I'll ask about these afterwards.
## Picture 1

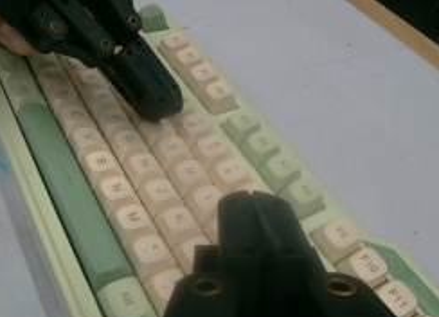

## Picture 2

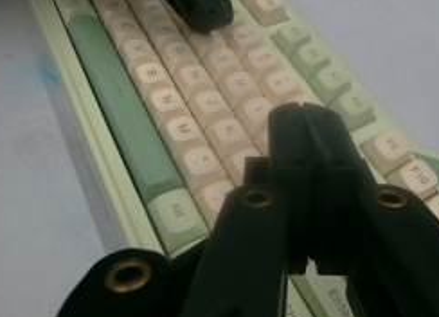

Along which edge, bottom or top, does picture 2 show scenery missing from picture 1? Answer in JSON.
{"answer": "bottom"}
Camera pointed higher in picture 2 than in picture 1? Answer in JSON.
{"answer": "no"}
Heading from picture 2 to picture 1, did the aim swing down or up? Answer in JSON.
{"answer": "up"}
